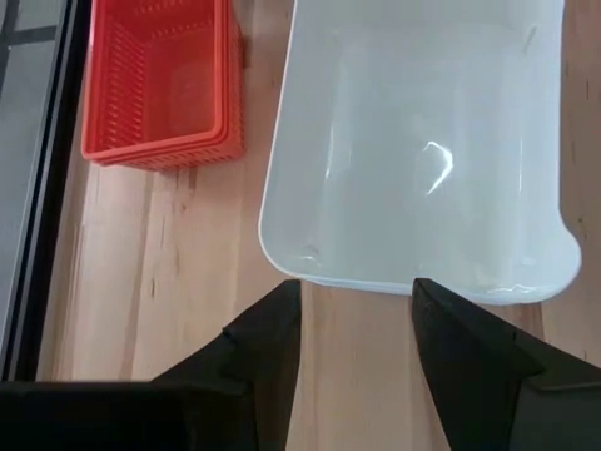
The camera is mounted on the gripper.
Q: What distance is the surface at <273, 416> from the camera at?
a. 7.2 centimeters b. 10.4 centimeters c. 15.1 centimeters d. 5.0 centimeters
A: a.
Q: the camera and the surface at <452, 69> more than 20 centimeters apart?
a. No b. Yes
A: b.
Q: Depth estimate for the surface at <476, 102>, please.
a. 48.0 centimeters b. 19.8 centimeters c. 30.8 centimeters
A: c.
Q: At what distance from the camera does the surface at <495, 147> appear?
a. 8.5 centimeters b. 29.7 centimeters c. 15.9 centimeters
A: b.
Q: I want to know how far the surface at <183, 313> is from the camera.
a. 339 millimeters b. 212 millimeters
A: a.
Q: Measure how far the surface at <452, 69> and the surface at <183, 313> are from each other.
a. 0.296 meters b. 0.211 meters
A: a.
